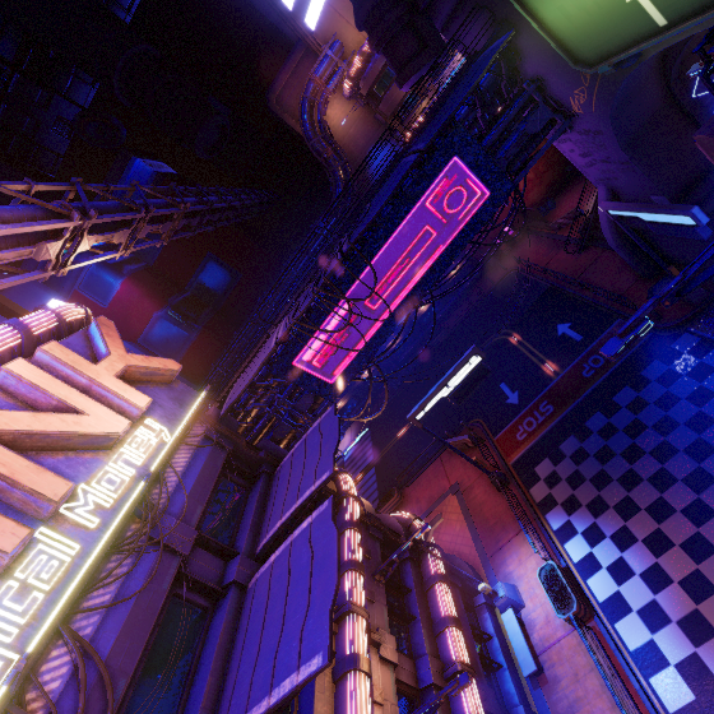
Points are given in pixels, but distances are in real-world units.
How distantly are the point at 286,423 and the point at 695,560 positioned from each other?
18278mm

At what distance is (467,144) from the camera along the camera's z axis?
17185 mm

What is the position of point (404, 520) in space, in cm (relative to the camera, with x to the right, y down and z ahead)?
(244, 846, 2157)

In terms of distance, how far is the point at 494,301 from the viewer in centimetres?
3850

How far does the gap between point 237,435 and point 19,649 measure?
9893 millimetres

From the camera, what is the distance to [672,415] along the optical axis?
733 inches

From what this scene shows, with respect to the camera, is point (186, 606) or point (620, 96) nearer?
point (186, 606)

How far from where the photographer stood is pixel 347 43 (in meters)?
36.6

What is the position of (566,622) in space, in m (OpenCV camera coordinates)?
(8.40, 10.65, 17.05)

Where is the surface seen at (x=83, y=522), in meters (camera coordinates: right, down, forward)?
(-6.26, 3.75, 9.24)

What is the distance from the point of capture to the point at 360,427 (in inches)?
1843

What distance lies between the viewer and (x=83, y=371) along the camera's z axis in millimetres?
11816

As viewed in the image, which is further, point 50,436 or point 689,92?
point 689,92

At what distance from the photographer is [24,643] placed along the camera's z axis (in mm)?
7107

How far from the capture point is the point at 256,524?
14.2 meters

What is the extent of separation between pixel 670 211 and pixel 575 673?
1735 cm

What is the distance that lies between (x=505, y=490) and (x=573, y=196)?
28.7m

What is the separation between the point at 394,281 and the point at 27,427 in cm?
1507

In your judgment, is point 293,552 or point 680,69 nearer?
point 293,552

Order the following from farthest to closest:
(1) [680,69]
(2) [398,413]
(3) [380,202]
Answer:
(2) [398,413]
(1) [680,69]
(3) [380,202]

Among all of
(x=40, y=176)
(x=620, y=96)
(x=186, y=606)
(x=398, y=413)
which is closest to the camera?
(x=186, y=606)

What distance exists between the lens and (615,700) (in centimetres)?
1337

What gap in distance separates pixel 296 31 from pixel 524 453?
44.7 meters
